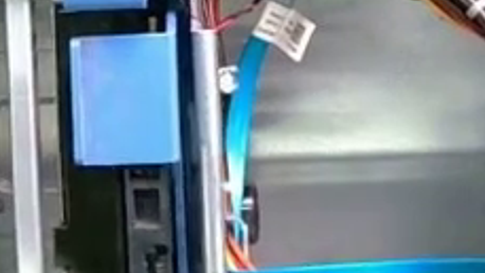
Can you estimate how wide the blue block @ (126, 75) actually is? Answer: approximately 22 millimetres
